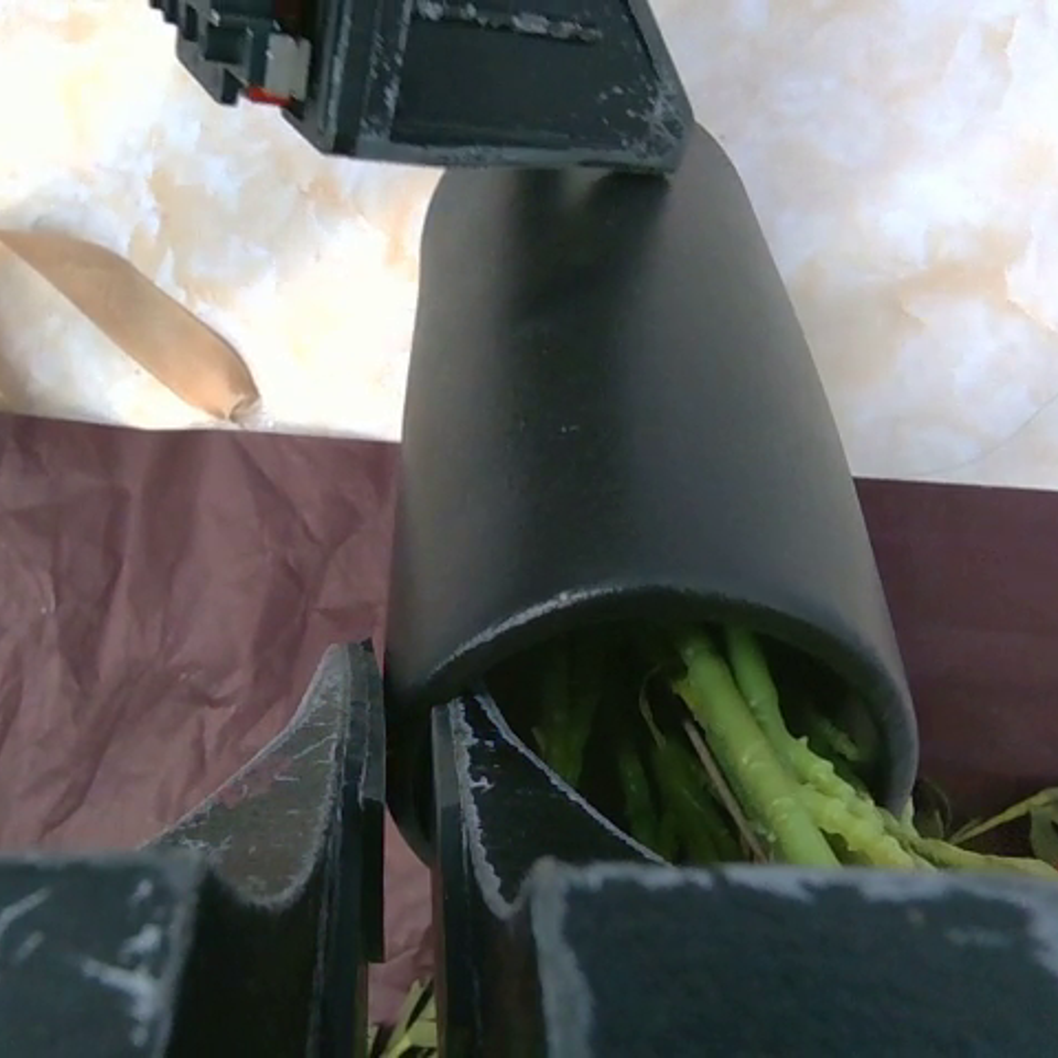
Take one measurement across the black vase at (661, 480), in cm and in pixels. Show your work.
True size ≈ 6.4 cm
Edges: (400, 508), (845, 462)
Size in pixels = √((845 − 400)² + (508 − 462)²) = 447 px
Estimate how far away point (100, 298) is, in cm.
35.3
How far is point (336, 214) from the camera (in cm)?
34.1
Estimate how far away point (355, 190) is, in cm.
34.0
